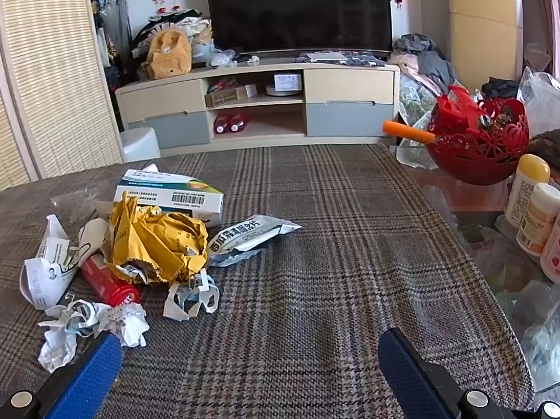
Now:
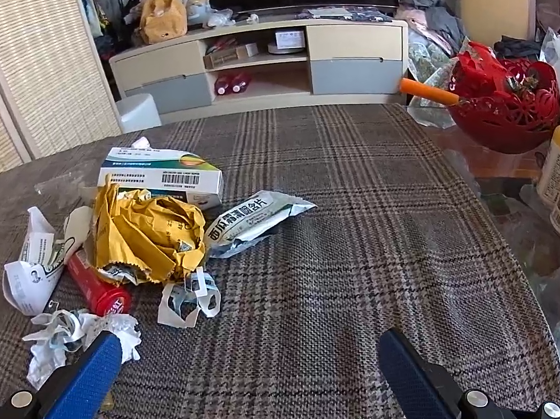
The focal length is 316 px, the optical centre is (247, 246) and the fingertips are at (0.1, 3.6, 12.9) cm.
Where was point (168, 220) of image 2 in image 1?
[178, 230]
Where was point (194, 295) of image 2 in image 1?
[197, 291]
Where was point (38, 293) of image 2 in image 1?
[53, 289]
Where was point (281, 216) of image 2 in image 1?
[272, 233]
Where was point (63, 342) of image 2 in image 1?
[78, 327]
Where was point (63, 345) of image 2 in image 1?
[77, 330]
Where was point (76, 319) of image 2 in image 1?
[92, 307]
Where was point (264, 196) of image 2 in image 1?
[258, 219]
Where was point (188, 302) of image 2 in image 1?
[190, 300]
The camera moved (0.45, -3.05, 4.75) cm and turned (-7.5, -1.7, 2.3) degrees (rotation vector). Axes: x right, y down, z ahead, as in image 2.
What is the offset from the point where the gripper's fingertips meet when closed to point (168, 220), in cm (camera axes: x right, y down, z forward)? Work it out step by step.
Same point in image 1: (178, 230)
Lens distortion: small
With the camera's turn undone = (178, 230) rotated by (7.5, 1.7, -2.3) degrees = (185, 191)
Disparity in y = 191 - 220 = -29 px
Pixels from centre = 191 - 246 = -55 px
Depth = (focal length * move down - pixels from centre * move ahead) / disparity = (316 * (-3.05) - (-55) * 4.75) / (-29) = (-963.8 - (-261.25)) / (-29) = -702.55 / (-29) = 24.2 cm
Right of the camera ~ -6.2 cm
Down from the camera ~ -2.0 cm
From the fingertips = (right, down, depth) - fingertips = (-6.2, -2.0, 24.2) - (0.1, 3.6, 12.9) = (-6.3, -5.6, 11.3) cm
Between the fingers? no
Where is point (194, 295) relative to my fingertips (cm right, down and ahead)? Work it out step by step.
Same point in image 1: (197, 291)
Lens distortion: small
With the camera's turn undone = (197, 291) rotated by (7.5, 1.7, -2.3) degrees = (208, 251)
Disparity in y = 251 - 295 = -44 px
Pixels from centre = 251 - 246 = 5 px
Depth = (focal length * move down - pixels from centre * move ahead) / disparity = (316 * (-3.05) - 5 * 4.75) / (-44) = (-963.8 - 23.75) / (-44) = -987.55 / (-44) = 22.4 cm
Right of the camera = (x - centre x) * depth / focal length = (194 - 247) * 22.4 / 316 = -3.8 cm
Down from the camera = (y - centre y) * depth / focal length = (295 - 246) * 22.4 / 316 = 3.5 cm
From the fingertips = (right, down, depth) - fingertips = (-3.8, 3.5, 22.4) - (0.1, 3.6, 12.9) = (-3.9, -0.1, 9.5) cm
Between the fingers? no
